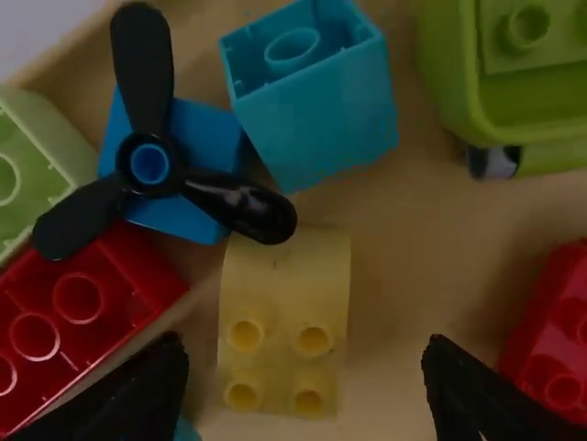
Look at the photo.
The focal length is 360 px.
Facing the camera, which way do I nudge the black propeller at (153,169) so it gets nearer the pale yellow block at (284,293), my right or left?
[A] right [B] left
B
In Hebrew reading order, which of the pale yellow block at (284,293) or the black propeller at (153,169) would be read last?
[A] the pale yellow block [B] the black propeller
B
If y grows downward from the top of the photo, does the blue propeller block at (208,132) have a bigger y than the pale yellow block at (284,293)?
[A] yes [B] no
B
